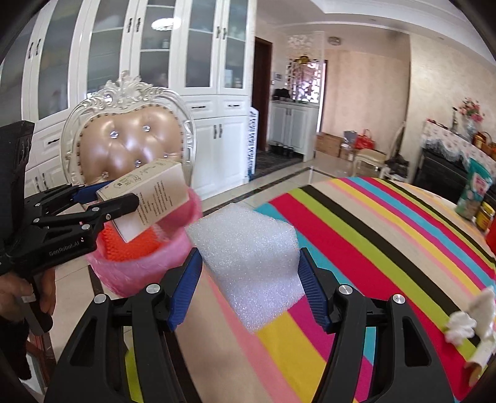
the white foam block est. width (centimeters) ... 5.7
depth at the small carton @ (159,185) (centimeters) ... 18.8
nearest pick (the small box @ (328,144), the white foam block) ... white foam block
